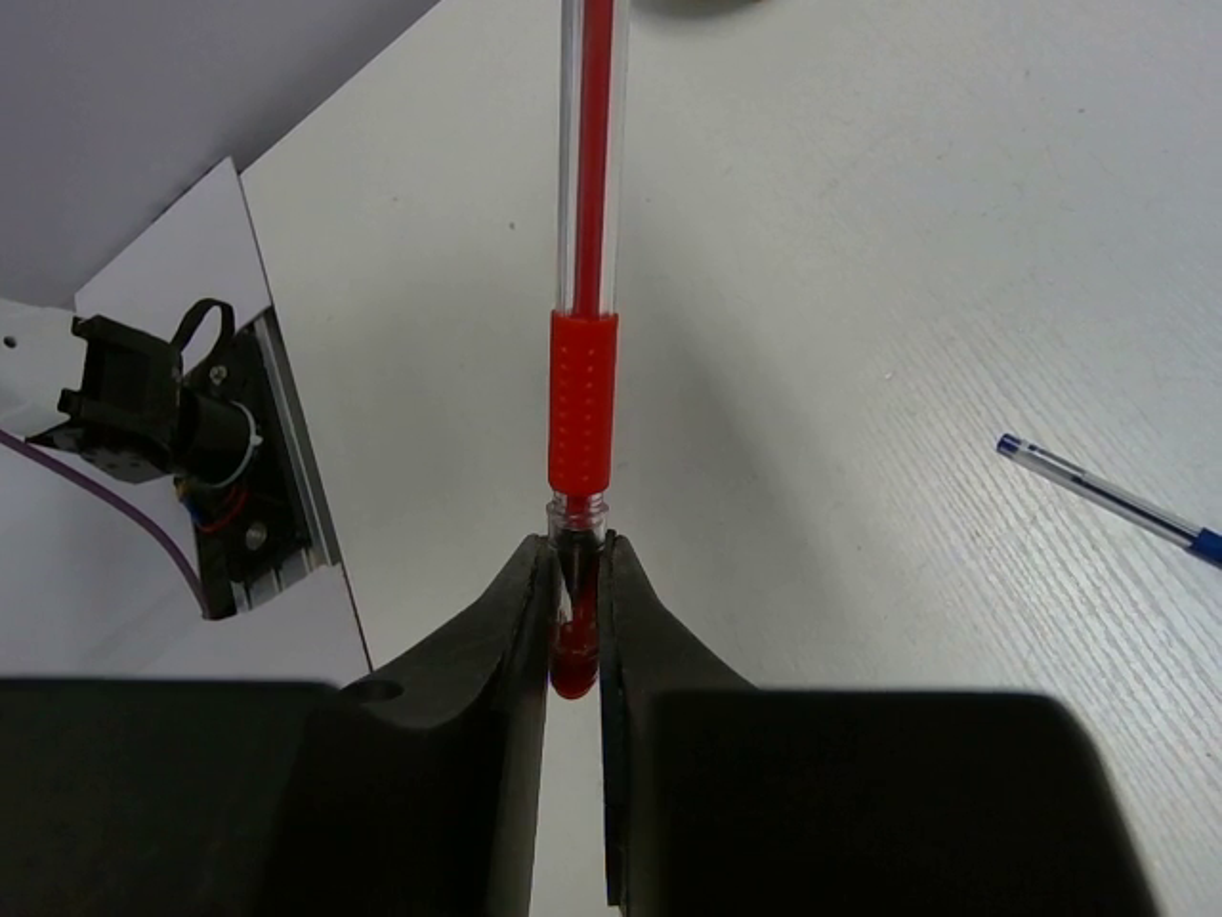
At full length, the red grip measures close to 1 inch.
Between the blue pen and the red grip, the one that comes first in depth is the red grip.
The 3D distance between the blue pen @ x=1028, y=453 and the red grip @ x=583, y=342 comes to 12 inches.
